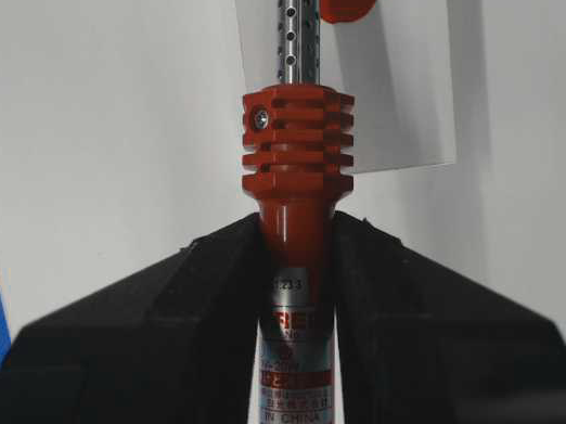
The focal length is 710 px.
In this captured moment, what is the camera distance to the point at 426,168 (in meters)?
0.209

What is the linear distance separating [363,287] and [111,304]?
0.113 ft

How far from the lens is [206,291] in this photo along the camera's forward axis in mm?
96

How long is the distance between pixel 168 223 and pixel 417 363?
5.82 inches

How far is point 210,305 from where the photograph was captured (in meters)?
0.090

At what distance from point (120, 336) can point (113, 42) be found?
0.465 feet

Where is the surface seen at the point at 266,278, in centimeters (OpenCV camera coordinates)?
(-0.3, 1.4, 14.7)

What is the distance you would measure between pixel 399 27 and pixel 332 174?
0.194 ft

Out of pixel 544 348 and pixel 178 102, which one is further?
pixel 178 102

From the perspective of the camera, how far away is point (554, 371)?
0.237 ft

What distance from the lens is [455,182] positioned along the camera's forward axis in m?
0.210

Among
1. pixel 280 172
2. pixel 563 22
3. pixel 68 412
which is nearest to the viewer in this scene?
pixel 68 412

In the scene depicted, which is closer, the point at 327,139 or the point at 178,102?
the point at 327,139

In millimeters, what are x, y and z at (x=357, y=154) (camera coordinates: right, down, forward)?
(20, -16, 192)

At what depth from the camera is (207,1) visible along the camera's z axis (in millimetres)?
200

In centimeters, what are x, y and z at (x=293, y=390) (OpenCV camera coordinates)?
(0.2, 3.6, 14.1)

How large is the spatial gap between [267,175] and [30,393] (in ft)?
0.266

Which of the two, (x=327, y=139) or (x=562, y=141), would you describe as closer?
(x=327, y=139)

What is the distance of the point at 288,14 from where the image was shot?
0.154 m

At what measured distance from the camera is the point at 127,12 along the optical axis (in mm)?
201

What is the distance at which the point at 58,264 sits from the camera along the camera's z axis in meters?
0.217

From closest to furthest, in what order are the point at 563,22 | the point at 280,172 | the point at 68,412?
the point at 68,412, the point at 280,172, the point at 563,22
